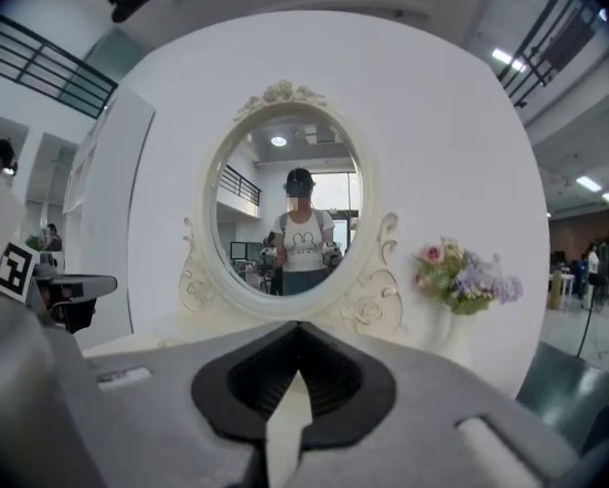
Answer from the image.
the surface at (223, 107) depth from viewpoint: 49 centimeters
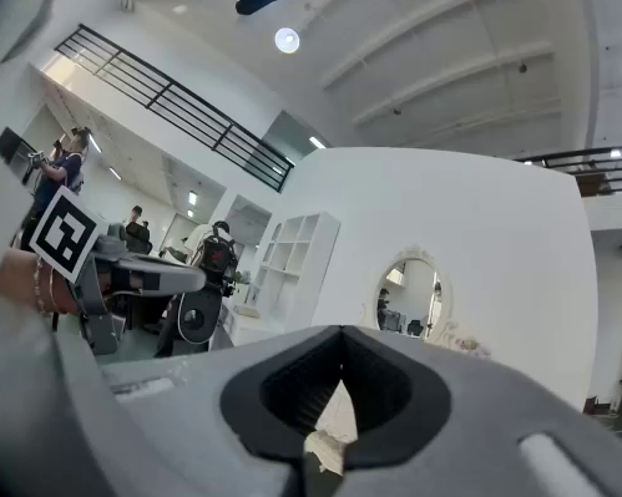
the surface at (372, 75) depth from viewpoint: 324 centimeters
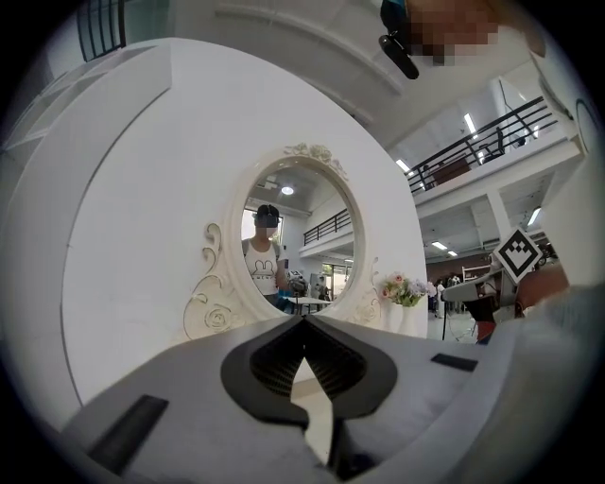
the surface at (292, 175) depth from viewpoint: 53 centimeters
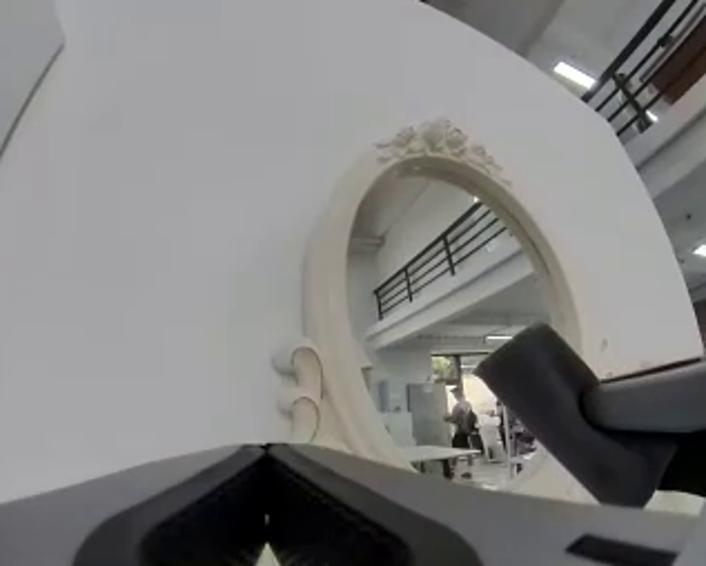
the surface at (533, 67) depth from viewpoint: 116 centimeters
